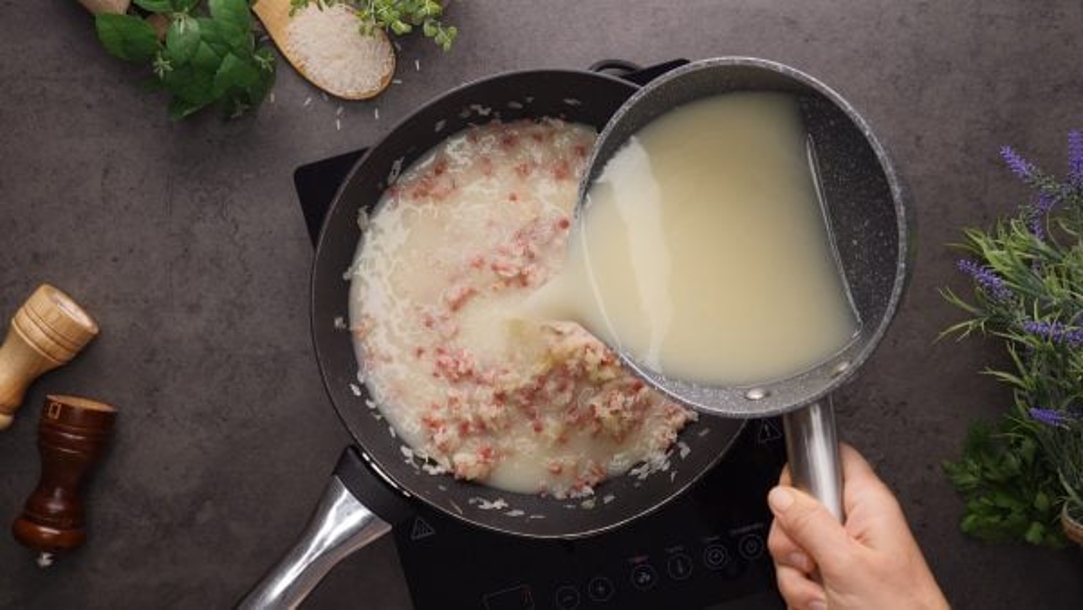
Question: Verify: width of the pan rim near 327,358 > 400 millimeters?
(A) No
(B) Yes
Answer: (A) No

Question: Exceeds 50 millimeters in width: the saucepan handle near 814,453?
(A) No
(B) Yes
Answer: (A) No

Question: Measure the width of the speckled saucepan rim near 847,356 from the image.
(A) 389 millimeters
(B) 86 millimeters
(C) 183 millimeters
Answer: (C) 183 millimeters

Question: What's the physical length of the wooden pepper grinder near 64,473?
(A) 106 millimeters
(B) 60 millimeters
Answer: (A) 106 millimeters

